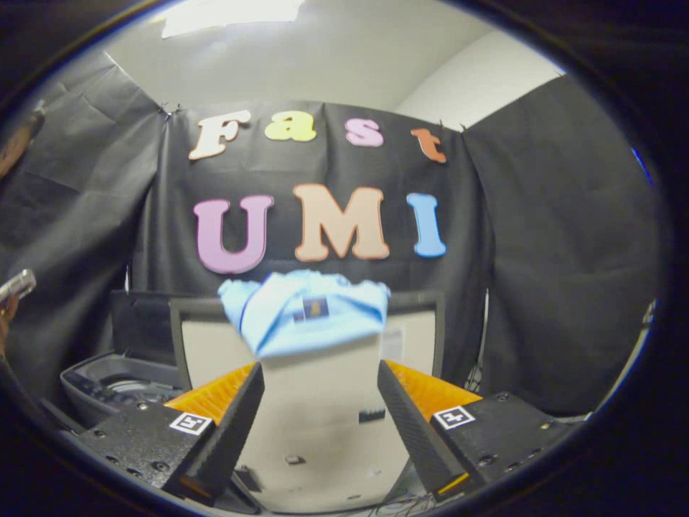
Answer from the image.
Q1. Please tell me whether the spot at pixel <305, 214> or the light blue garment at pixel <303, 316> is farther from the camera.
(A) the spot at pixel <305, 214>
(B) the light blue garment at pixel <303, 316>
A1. (A)

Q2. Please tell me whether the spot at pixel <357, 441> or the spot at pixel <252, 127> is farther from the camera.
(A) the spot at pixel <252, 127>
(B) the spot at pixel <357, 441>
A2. (A)

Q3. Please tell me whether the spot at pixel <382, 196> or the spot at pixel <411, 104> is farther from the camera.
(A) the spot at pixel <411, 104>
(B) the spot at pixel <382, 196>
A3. (A)

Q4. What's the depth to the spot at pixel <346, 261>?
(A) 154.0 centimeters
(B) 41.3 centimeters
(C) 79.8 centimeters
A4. (C)

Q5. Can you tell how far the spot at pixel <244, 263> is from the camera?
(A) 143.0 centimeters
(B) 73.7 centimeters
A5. (B)

